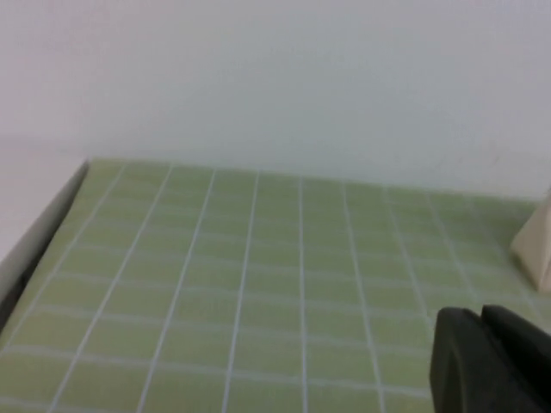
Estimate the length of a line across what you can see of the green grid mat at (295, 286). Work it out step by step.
Real size: about 43.3 cm
Edges: (26, 286), (531, 286)
Size in the image = 531 - 26 = 505 px
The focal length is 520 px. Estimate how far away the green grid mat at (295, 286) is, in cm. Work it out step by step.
Distance = focal length * real size / size in the image = 520 * 43.3 / 505 = 44.6 cm
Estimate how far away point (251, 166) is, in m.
0.63
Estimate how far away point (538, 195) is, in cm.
65.6
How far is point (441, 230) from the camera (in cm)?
55.5
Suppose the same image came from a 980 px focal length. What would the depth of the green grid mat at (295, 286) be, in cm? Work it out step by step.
Distance = focal length * real size / size in the image = 980 * 43.3 / 505 = 84.0 cm
